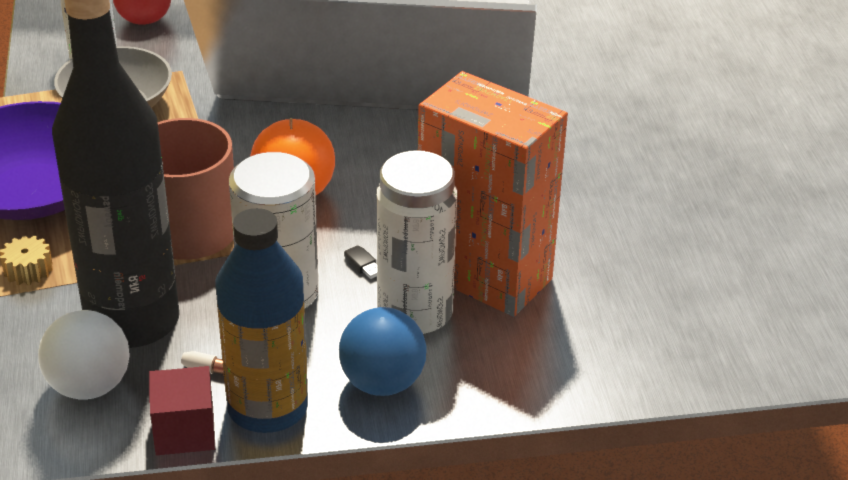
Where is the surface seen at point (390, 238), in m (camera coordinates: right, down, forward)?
(-0.025, -0.001, 1.136)

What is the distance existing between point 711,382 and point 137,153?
1.539 feet

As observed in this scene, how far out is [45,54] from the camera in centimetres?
151.0

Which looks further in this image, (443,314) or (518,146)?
(443,314)

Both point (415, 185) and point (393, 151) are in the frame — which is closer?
point (415, 185)

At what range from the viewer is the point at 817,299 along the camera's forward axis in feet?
4.06

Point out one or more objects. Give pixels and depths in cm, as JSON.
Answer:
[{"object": "laptop", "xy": [360, 48], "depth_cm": 134.1}, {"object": "mug", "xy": [198, 191], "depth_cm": 122.2}]

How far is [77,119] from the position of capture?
1057 millimetres

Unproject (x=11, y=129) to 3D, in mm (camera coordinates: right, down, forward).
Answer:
(-376, -101, 1366)

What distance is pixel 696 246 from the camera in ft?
4.23

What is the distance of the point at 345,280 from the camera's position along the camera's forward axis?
124.7cm

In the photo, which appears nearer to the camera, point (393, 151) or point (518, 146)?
point (518, 146)

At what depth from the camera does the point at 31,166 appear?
1.35 m

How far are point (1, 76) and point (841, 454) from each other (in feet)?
5.72

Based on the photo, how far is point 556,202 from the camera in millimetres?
1195

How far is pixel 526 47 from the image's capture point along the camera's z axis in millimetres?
1318

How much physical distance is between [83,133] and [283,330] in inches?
7.81

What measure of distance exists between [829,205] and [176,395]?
2.020 ft
